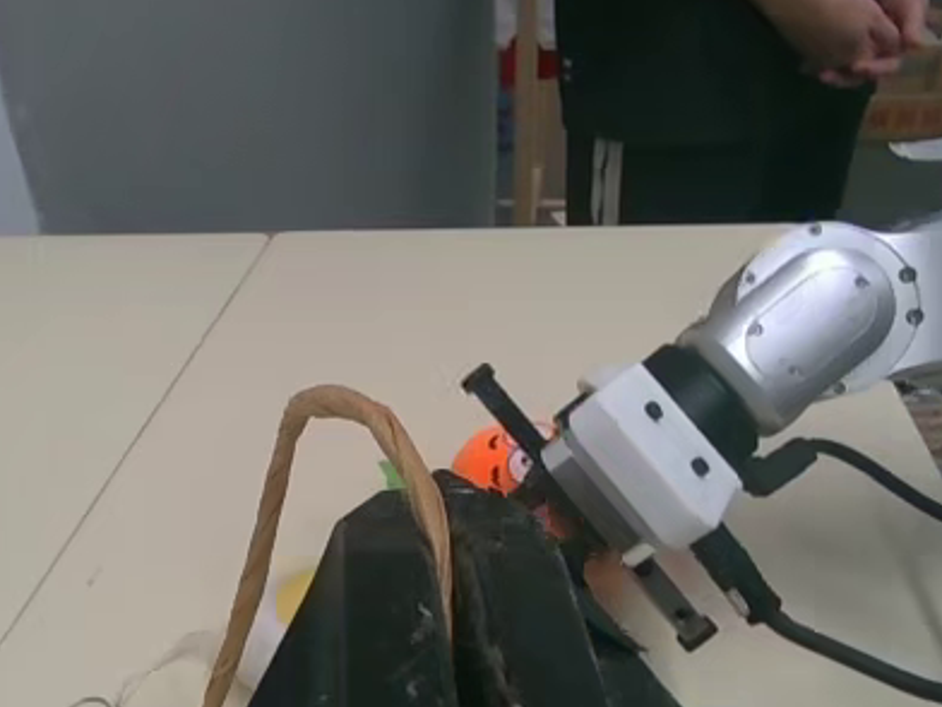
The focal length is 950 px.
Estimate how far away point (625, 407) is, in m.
0.26
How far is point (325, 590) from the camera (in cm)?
7.3
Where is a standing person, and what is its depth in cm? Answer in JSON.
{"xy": [738, 8], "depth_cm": 85.5}
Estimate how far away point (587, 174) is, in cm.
98.2
